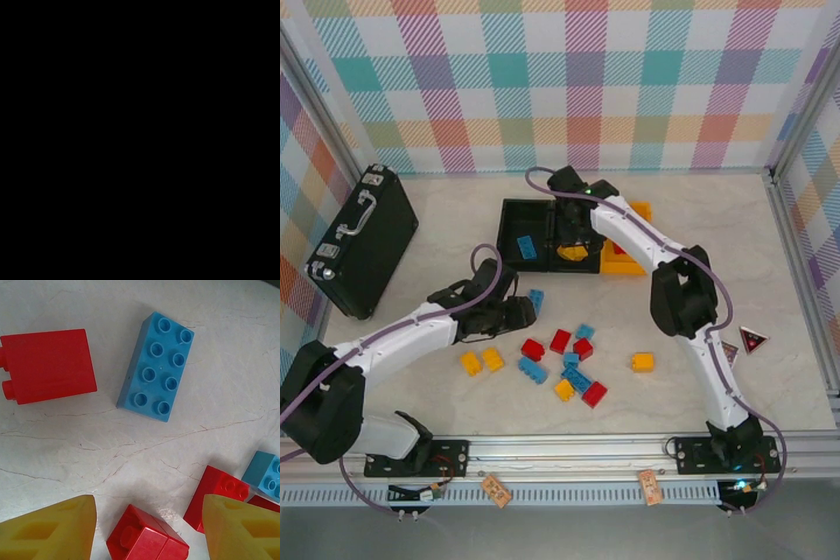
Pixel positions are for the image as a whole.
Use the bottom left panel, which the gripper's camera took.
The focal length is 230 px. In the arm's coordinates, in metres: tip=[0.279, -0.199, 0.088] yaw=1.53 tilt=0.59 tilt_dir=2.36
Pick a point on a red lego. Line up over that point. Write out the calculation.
Red lego: at (147, 537)
Going straight down, the gripper lands at: (106, 469)
Gap right in the image ≈ 0.017 m
Gap up in the image ≈ -0.036 m
Image right, in the arm's axes = (cos(yaw), sin(yaw)) = (cos(1.53), sin(1.53)) = (0.041, 0.999)
Image up, in the arm's axes = (-sin(yaw), cos(yaw)) = (-0.999, 0.041)
Move = gap right × image right + gap up × image up = 0.017 × (0.041, 0.999) + (-0.036) × (-0.999, 0.041) = (0.037, 0.016) m
New position = tip + move = (0.279, -0.199) + (0.037, 0.016) = (0.316, -0.183) m
Distance to move = √(0.037² + 0.016²) = 0.040 m
Already lined up (within 0.02 m)? 0.040 ≥ 0.02, so no
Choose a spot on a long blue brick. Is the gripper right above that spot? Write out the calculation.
Long blue brick: at (156, 367)
Going straight down, the gripper lands at: (106, 469)
Gap right in the image ≈ 0.027 m
Gap up in the image ≈ 0.066 m
Image right, in the arm's axes = (cos(yaw), sin(yaw)) = (cos(1.53), sin(1.53)) = (0.041, 0.999)
Image up, in the arm's axes = (-sin(yaw), cos(yaw)) = (-0.999, 0.041)
Move = gap right × image right + gap up × image up = 0.027 × (0.041, 0.999) + 0.066 × (-0.999, 0.041) = (-0.065, 0.030) m
New position = tip + move = (0.279, -0.199) + (-0.065, 0.030) = (0.214, -0.169) m
Distance to move = √((-0.065)² + 0.030²) = 0.072 m
Lined up (within 0.02 m)? 0.072 ≥ 0.02, so no
